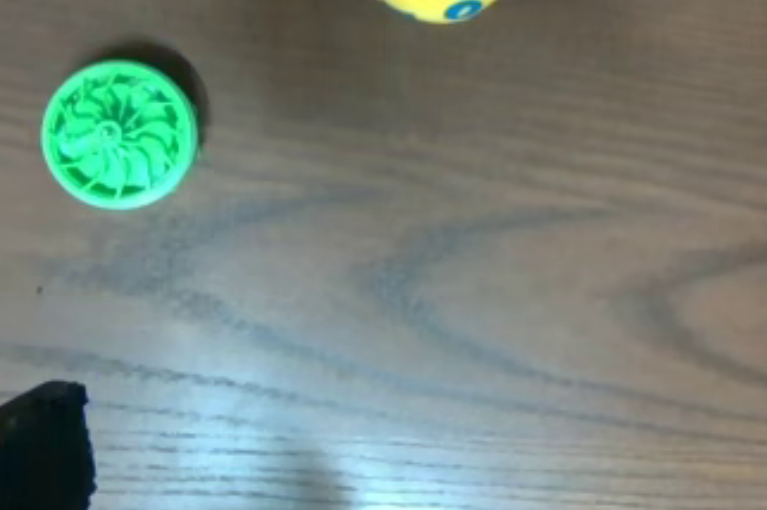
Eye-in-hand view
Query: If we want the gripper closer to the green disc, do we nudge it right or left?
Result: left
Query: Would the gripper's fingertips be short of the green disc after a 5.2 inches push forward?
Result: Yes.
